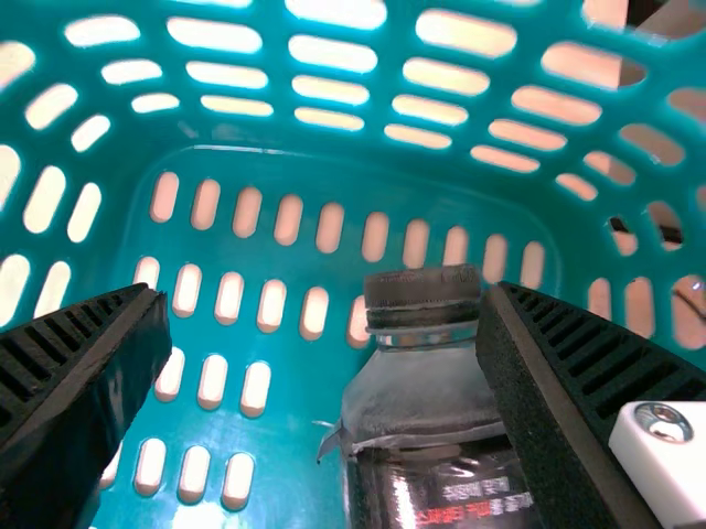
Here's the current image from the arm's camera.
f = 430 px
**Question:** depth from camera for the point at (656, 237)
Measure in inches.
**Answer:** The camera is 5.7 inches from the point at (656, 237).

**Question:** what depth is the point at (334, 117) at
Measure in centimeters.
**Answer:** It's roughly 16.1 centimeters from the lens.

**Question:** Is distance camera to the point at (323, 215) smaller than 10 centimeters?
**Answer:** No

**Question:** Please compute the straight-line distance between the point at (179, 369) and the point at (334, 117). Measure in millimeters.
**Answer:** Roughly 120 millimeters in a straight line.

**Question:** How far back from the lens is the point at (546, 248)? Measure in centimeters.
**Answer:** Around 19.2 centimeters.

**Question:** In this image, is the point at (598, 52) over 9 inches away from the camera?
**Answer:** No

